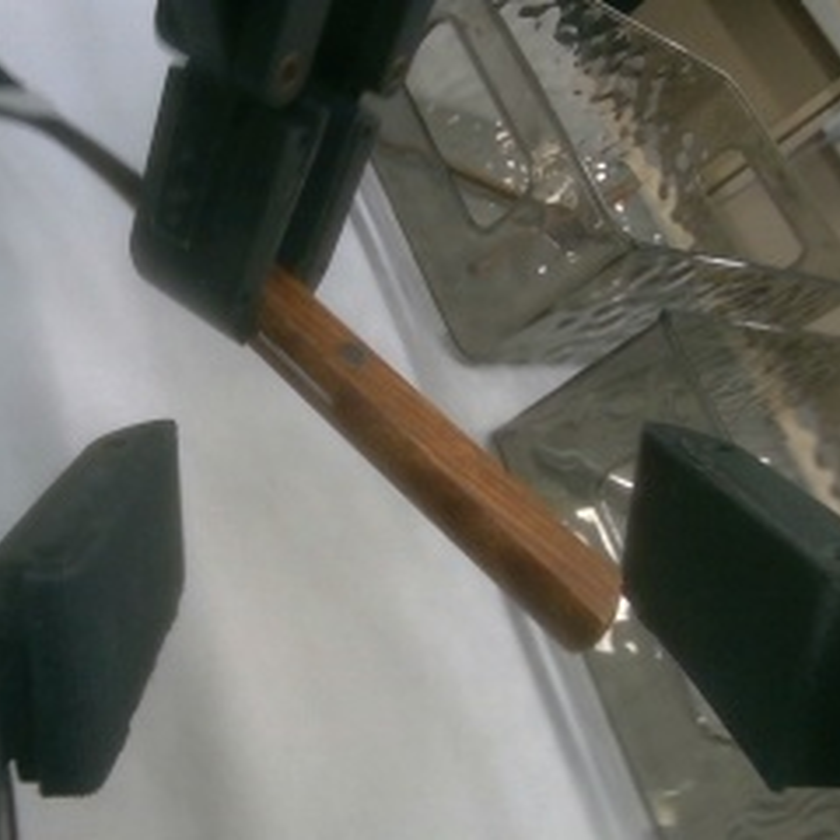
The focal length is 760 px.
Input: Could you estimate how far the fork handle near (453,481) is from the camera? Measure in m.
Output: 0.125m.
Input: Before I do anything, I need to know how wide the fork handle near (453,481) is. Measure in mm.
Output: 14mm.
